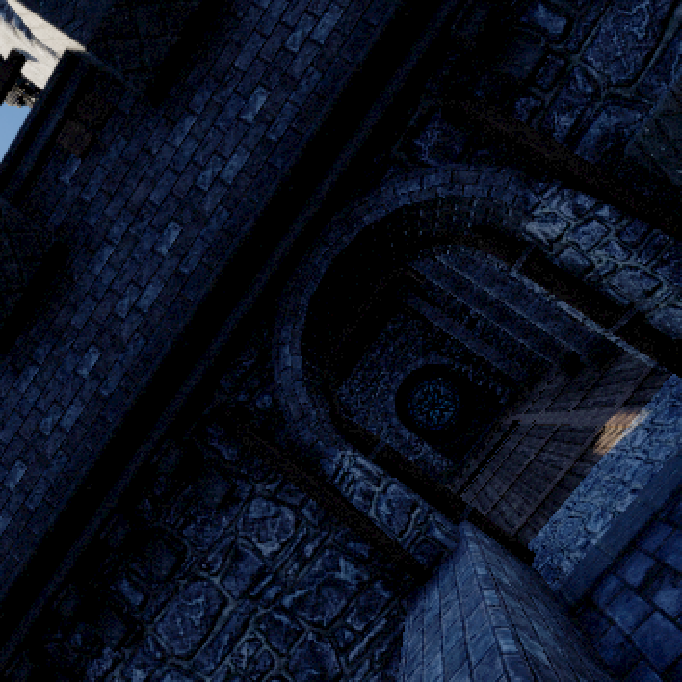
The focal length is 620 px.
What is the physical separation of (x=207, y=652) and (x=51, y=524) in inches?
85.1

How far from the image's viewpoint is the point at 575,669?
3241mm

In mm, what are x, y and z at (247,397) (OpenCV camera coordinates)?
(-1003, 629, 6420)

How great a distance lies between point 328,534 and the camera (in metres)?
6.11

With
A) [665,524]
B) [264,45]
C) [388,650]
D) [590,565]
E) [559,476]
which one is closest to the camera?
[665,524]

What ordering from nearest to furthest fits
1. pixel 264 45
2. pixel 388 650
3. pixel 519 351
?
1. pixel 388 650
2. pixel 264 45
3. pixel 519 351

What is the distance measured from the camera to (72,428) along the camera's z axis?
614 centimetres

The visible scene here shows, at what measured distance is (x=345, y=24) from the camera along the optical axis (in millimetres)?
6267

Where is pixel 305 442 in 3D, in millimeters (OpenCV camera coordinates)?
(-379, 1060, 6196)

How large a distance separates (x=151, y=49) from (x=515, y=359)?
1967cm

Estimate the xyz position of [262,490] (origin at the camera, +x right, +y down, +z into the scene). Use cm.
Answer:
(-83, 159, 627)

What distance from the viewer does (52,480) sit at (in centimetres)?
610

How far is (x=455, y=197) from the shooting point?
250 inches

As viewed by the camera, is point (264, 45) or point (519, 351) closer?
point (264, 45)

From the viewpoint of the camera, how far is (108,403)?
6.12 meters

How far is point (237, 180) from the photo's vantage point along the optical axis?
20.4 ft

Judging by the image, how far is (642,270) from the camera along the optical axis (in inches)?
233

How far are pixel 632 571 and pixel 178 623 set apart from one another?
4435mm

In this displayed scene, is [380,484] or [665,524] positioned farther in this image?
[380,484]

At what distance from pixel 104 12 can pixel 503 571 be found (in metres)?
6.11

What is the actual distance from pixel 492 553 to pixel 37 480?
15.2 feet

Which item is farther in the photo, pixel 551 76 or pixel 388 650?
pixel 551 76

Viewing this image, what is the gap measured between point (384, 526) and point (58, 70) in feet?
18.9
